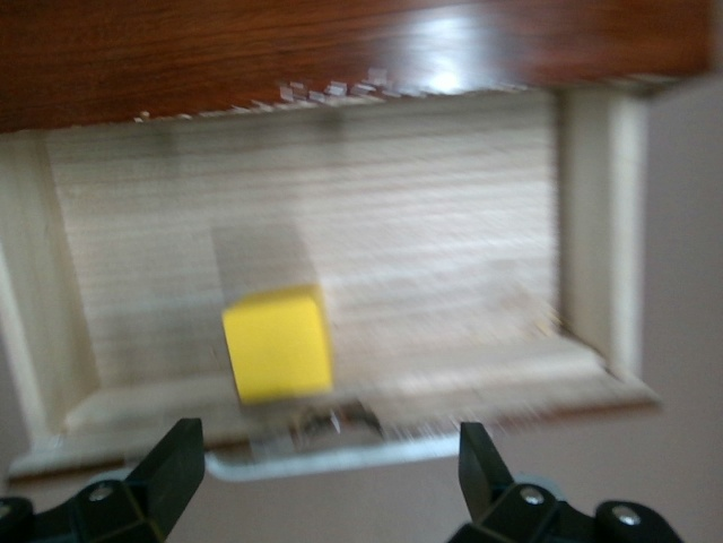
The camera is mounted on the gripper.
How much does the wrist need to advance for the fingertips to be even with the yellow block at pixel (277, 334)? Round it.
6 centimetres
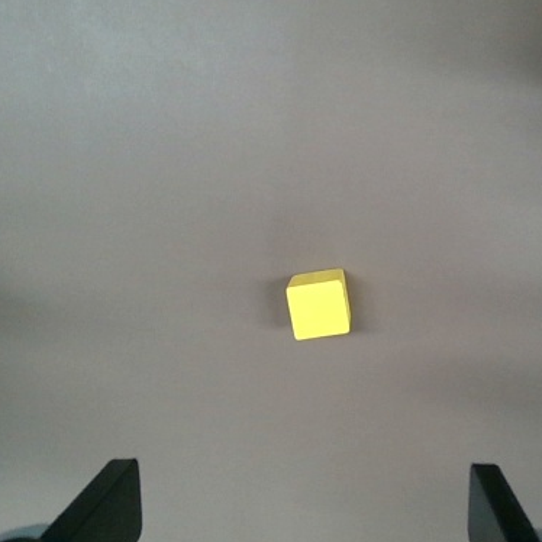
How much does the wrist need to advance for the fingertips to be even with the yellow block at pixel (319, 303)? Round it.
33 centimetres
